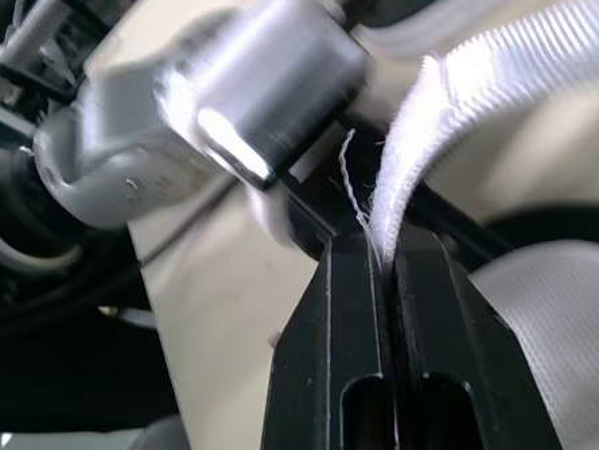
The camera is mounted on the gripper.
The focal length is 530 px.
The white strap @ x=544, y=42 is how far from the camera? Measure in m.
0.062 metres

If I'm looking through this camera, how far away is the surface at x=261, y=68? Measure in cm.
11.4 centimetres

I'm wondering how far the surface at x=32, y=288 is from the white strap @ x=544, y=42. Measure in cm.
29.7 centimetres

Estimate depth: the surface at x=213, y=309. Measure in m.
0.286 metres

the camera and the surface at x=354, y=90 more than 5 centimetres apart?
Yes

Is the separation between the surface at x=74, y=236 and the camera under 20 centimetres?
No

